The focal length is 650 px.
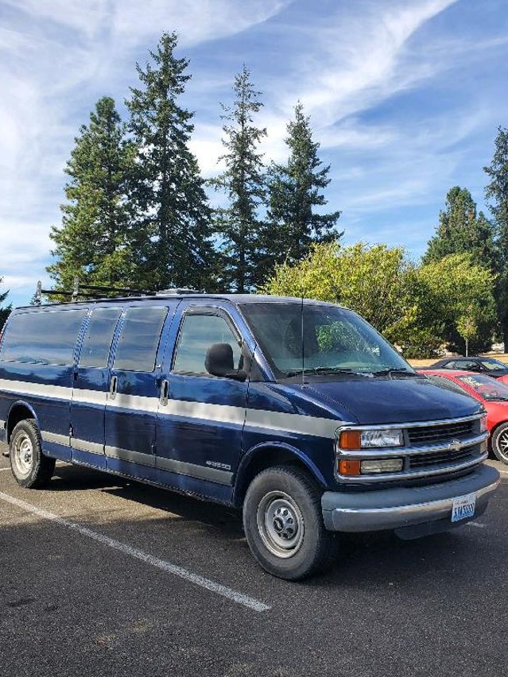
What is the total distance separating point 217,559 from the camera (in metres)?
5.06

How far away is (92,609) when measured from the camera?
404 cm

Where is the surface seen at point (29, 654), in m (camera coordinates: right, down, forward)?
(-1.21, 1.71, 3.48)

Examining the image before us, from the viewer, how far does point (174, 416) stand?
17.8ft

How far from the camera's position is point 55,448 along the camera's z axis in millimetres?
7024

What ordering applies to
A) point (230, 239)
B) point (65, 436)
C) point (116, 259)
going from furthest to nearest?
point (230, 239) → point (116, 259) → point (65, 436)

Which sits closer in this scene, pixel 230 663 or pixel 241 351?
pixel 230 663

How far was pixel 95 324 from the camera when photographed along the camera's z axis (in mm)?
6706

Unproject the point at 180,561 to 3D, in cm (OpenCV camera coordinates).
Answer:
(-57, 173, 498)

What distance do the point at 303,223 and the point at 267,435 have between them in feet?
183

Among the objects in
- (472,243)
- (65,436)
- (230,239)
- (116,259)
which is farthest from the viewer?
(472,243)

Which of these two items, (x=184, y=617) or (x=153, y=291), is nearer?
(x=184, y=617)

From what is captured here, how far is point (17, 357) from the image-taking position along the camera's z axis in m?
7.88

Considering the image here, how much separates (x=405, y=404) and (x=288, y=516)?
3.79ft

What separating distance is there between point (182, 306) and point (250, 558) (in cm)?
225

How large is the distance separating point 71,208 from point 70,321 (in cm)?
4985

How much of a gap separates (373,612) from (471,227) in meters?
76.6

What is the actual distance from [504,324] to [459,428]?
77.0 metres

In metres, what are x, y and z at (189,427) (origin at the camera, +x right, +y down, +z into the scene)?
(-0.53, 0.73, 5.27)

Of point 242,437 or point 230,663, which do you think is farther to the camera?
point 242,437

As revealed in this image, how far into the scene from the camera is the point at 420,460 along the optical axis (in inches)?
178

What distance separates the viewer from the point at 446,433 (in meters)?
4.70

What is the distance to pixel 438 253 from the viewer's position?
7664 centimetres
